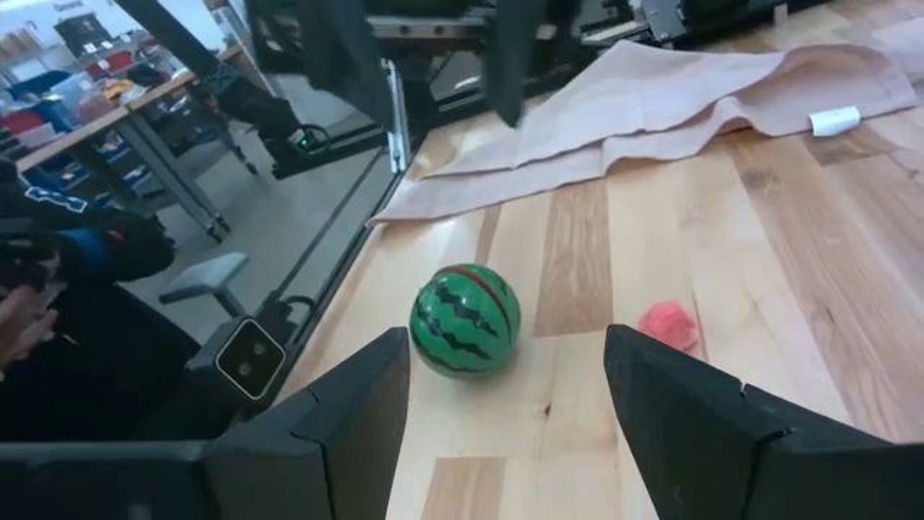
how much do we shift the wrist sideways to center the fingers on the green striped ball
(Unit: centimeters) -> I'd say 1.0 centimetres to the left.
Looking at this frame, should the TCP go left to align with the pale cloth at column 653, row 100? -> no
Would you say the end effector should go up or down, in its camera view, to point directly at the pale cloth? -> Up, in the camera frame.
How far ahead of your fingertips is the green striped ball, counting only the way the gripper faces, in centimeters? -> Approximately 11.4 centimetres.
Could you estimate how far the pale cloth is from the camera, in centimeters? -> Roughly 43.3 centimetres from the viewpoint.
